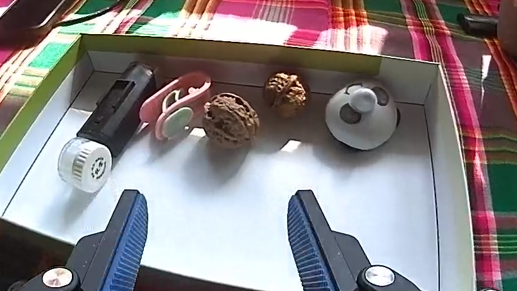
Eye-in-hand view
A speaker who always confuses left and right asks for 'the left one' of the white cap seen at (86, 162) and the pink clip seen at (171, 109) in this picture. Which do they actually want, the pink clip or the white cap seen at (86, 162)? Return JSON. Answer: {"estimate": "the pink clip"}
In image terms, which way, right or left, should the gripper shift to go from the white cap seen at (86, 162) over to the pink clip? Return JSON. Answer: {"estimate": "right"}
